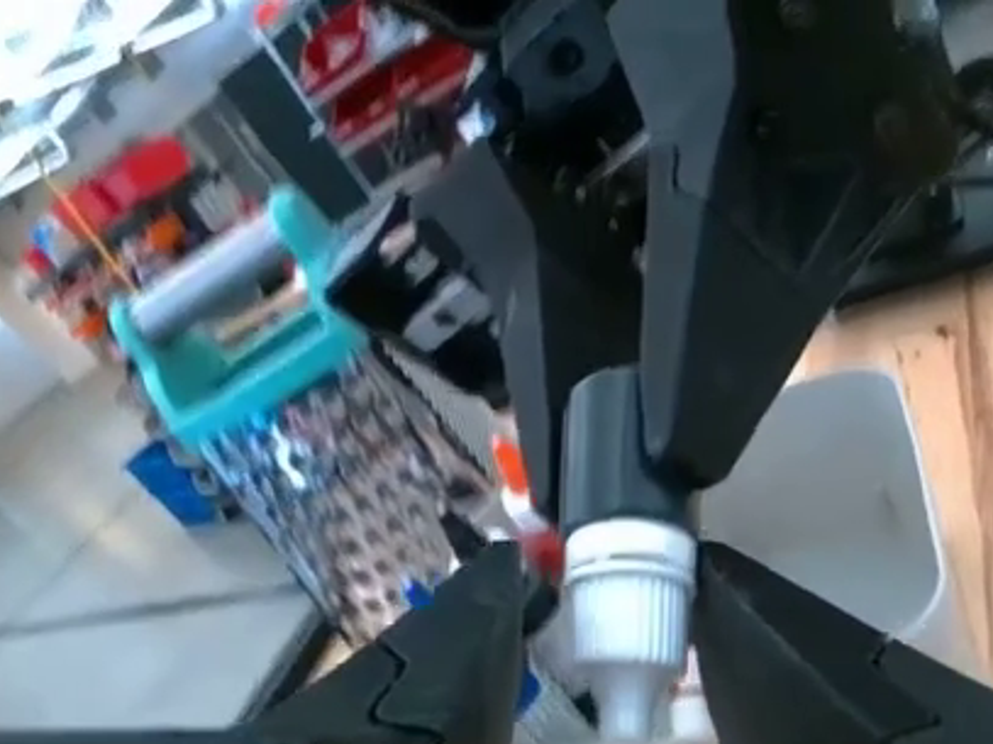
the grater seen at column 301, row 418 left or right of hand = left
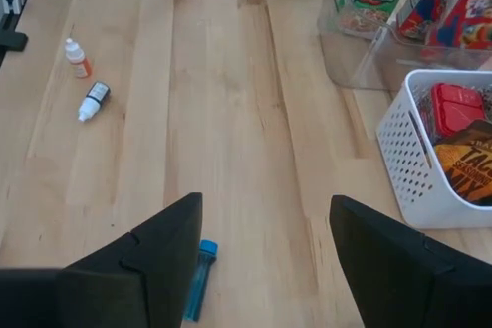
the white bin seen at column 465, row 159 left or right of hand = right
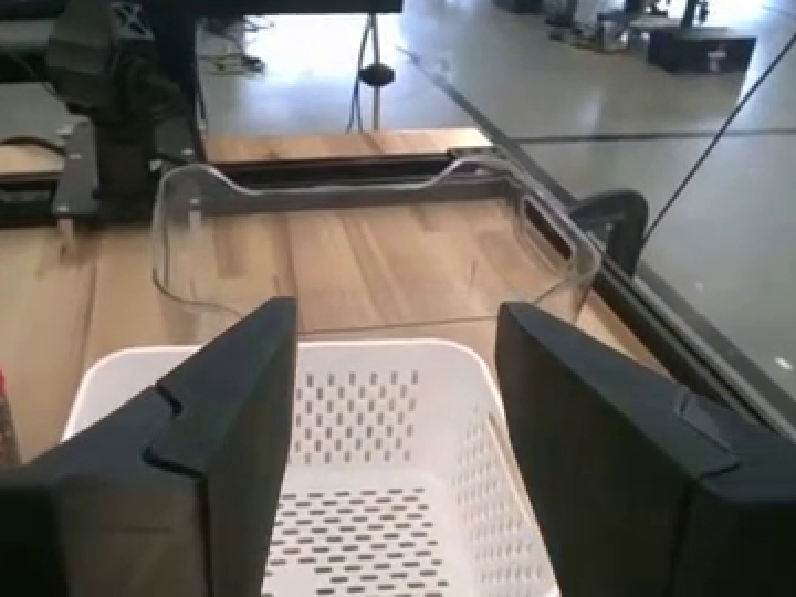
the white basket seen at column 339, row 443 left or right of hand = left
